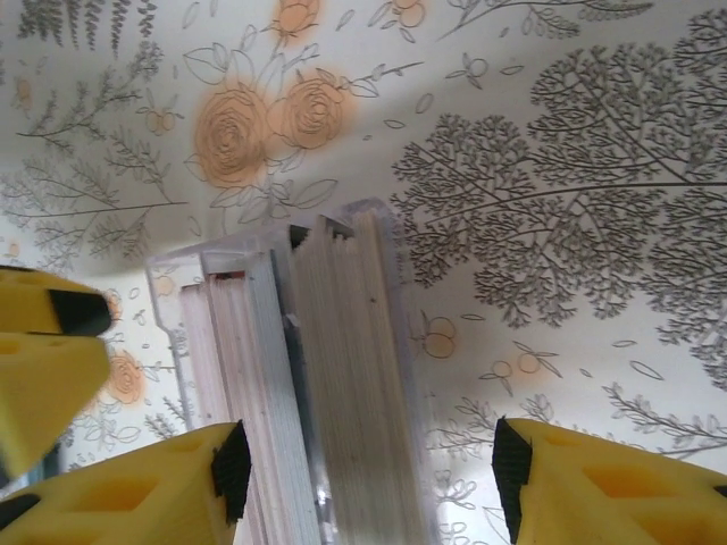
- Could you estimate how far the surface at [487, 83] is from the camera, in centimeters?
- The depth is 14.2 cm.
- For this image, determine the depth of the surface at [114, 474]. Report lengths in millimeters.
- It's about 70 mm away.
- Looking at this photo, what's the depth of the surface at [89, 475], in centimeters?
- Around 6.8 cm.
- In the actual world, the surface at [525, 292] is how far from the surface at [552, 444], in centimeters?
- That's roughly 7.3 cm.
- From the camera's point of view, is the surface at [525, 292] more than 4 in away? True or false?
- true
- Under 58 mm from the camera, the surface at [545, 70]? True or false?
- false
